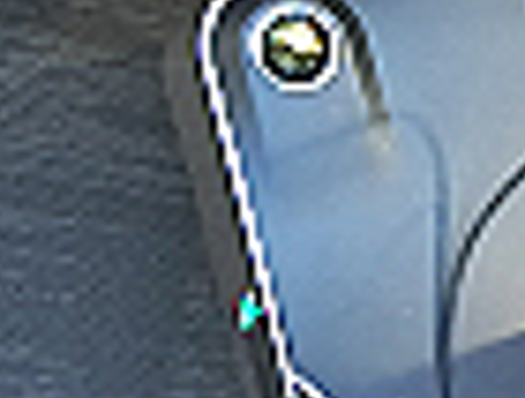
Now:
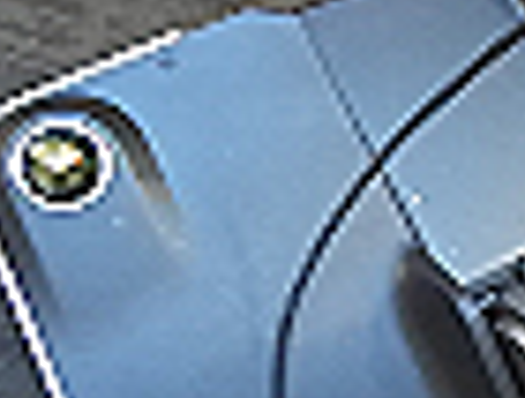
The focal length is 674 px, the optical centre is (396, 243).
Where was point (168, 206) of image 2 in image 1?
[380, 107]
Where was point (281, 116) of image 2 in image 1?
[490, 44]
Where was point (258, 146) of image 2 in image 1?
[466, 68]
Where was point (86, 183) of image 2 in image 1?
[314, 70]
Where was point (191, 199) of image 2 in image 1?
[401, 104]
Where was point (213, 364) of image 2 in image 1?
[398, 261]
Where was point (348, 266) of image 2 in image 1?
out of view
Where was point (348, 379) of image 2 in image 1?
[512, 300]
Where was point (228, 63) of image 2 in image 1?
out of view
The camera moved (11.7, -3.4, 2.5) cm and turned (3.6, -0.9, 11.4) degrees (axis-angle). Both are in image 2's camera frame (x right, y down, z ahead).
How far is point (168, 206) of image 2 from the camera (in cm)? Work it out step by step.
Match in image 1: (380, 107)
Lens distortion: small
Corrected for the turn = (380, 107) rotated by (-3.6, 0.9, -11.4) degrees = (369, 155)
Disparity in x = 369 − 168 = 201 px
Pixels from centre = 369 − 396 = -27 px
Depth = (focal length × move right − pixels from centre × move ahead) / disparity = (674 × 11.7 − (-27) × 2.5) / 201 = (7885.8 − (-67.5)) / 201 = 7953.3 / 201 = 39.6 cm
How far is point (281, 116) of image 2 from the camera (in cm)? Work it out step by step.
Match in image 1: (490, 44)
Lens distortion: small
Corrected for the turn = (490, 44) rotated by (-3.6, 0.9, -11.4) degrees = (463, 73)
Disparity in x = 463 − 281 = 182 px
Pixels from centre = 463 − 396 = 67 px
Depth = (focal length × move right − pixels from centre × move ahead) / disparity = (674 × 11.7 − 67 × 2.5) / 182 = (7885.8 − 167.5) / 182 = 7718.3 / 182 = 42.4 cm
